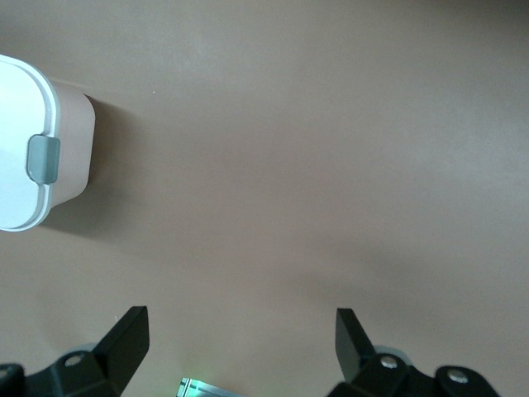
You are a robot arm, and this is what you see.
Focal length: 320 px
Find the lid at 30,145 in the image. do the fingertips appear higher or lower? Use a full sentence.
In the image, the fingertips appear lower than the lid at 30,145.

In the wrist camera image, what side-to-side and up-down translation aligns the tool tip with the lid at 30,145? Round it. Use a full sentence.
In the plane at right angles to the fingers, the tool must move to align with the lid at 30,145 by 30 cm to the left and 10 cm up.

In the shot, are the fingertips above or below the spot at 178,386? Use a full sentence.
The fingertips appear above the spot at 178,386 in the shot.

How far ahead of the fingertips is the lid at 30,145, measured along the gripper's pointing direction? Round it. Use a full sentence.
The approach-axis offset between the TCP and the lid at 30,145 is 27 cm.

